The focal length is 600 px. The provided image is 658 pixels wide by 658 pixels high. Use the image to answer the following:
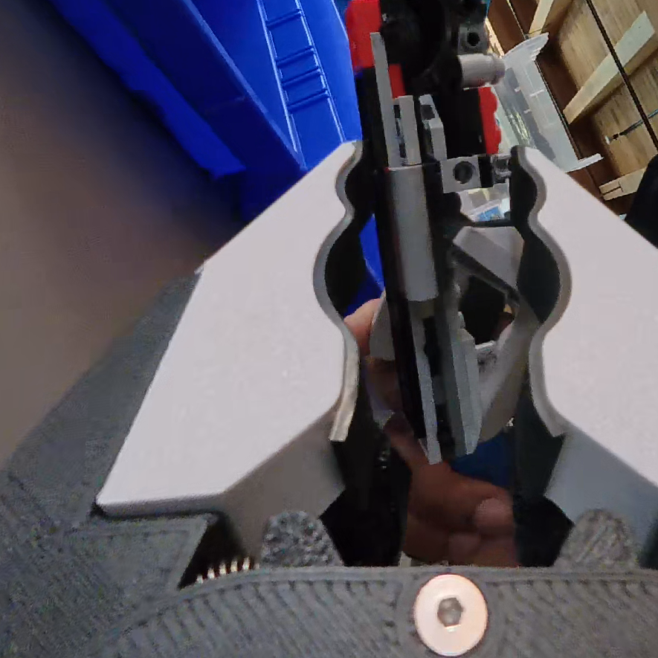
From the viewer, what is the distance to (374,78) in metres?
0.124

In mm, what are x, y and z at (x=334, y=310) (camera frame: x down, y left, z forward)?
(-4, -1, 94)

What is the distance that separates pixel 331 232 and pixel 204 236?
22.2 cm

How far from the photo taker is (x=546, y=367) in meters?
0.076

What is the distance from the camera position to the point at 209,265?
0.329ft

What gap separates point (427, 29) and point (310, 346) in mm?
83

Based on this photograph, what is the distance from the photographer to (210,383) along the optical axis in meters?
0.083

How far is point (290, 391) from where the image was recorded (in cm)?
8.0

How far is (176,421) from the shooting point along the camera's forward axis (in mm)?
79

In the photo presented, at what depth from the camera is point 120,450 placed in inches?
3.06

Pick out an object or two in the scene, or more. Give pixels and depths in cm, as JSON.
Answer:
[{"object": "model", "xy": [414, 115], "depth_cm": 12.7}]

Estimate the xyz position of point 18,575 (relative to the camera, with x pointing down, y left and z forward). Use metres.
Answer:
(0.022, 0.028, 0.069)

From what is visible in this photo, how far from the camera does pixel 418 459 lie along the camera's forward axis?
0.225 metres
